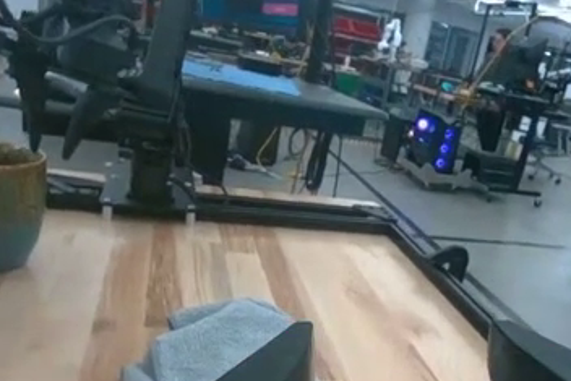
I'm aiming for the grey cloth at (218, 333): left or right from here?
Left.
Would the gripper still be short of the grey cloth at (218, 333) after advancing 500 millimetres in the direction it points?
No.
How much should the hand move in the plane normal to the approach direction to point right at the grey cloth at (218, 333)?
122 millimetres to the left and 166 millimetres down.
